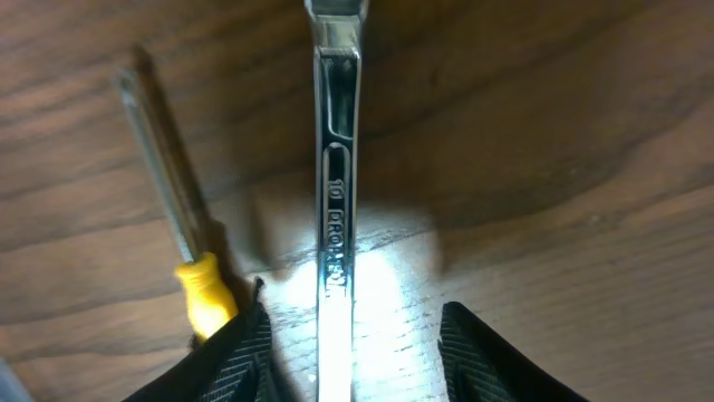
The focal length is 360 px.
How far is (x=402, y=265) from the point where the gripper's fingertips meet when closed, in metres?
0.025

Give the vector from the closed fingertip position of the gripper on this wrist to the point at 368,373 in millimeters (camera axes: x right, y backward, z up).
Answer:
(5, -27, -24)

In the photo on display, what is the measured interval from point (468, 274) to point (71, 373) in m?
0.138

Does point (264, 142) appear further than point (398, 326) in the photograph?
No

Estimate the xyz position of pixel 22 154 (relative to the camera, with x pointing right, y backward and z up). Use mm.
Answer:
(-90, -97, 12)

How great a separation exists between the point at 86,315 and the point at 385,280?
9.7 centimetres

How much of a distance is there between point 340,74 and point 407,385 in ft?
0.341

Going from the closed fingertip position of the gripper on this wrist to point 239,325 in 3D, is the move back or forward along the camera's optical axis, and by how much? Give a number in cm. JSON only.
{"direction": "back", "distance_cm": 1.7}

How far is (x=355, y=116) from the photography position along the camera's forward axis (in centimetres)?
8.4

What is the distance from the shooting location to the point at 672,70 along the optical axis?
8.8 cm

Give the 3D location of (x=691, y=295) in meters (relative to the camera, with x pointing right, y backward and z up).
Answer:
(0.104, -0.110, -0.029)

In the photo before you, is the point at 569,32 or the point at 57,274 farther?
the point at 57,274

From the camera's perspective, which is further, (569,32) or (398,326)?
(398,326)

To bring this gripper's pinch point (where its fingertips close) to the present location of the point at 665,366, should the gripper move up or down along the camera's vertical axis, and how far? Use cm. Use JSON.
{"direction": "down", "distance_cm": 2.1}

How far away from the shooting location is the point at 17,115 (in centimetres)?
9.3

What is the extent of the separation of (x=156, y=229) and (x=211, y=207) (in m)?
0.019

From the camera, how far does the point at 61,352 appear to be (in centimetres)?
12.1

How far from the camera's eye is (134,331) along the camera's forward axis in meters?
0.117

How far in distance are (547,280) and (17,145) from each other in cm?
15.4

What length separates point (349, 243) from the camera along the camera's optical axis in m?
0.097

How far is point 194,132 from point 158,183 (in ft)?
0.061

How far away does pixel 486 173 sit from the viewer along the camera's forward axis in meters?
0.097

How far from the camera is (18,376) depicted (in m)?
0.125

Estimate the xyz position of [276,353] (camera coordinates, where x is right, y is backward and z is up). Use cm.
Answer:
(-2.6, -12.0, -5.1)

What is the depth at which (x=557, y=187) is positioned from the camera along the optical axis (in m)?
0.098
